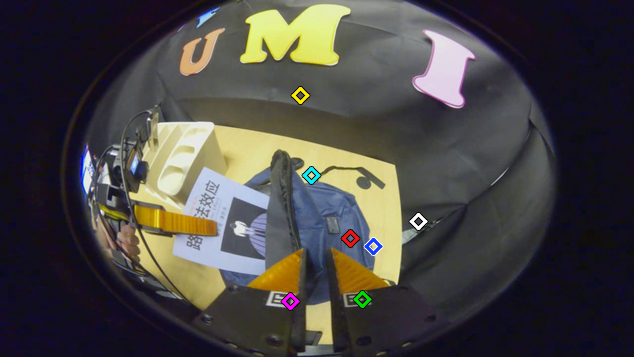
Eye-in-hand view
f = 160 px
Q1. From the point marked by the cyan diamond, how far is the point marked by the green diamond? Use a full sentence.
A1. The vector from the point marked by the cyan diamond to the point marked by the green diamond has a length of 50.1 cm.

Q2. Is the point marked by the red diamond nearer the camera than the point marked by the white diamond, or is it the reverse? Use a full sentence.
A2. Comparing the point marked by the red diamond and the point marked by the white diamond, the smaller distance from the camera belongs to the point marked by the red diamond.

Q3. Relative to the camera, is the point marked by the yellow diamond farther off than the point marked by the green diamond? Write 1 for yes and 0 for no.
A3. 1

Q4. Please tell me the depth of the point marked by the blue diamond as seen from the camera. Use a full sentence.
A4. The estimated depth of the point marked by the blue diamond from the camera is 41.8 cm.

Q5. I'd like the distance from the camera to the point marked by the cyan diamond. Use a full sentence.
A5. Relative to the camera, the point marked by the cyan diamond sits at a depth of 54.4 cm.

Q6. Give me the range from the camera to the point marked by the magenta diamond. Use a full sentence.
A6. The point marked by the magenta diamond sits 6.2 cm from the camera.

